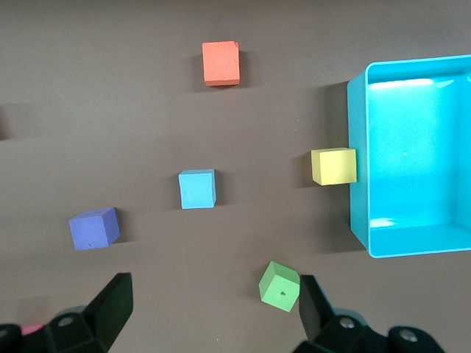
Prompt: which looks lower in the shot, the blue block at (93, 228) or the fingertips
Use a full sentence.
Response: The fingertips are lower in the shot.

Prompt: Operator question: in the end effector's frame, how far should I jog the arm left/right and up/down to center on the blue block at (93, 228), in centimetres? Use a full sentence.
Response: The sideways and vertical offset from the gripper's axis to the blue block at (93, 228) is 24.8 centimetres to the left and 7.3 centimetres down.

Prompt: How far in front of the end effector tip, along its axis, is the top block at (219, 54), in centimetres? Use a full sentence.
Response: Depth-wise, along the approach, the top block at (219, 54) lies in front of the fingers by 33.7 centimetres.

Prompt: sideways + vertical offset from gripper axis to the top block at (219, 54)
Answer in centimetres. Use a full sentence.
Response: To line the gripper up with the top block at (219, 54) in its own frame, it should move 1.5 centimetres to the left and 22.7 centimetres up.

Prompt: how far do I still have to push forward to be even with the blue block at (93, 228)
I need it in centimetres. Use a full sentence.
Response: The blue block at (93, 228) lies ahead of the gripper tips, along the gripper axis, by 34.9 centimetres.

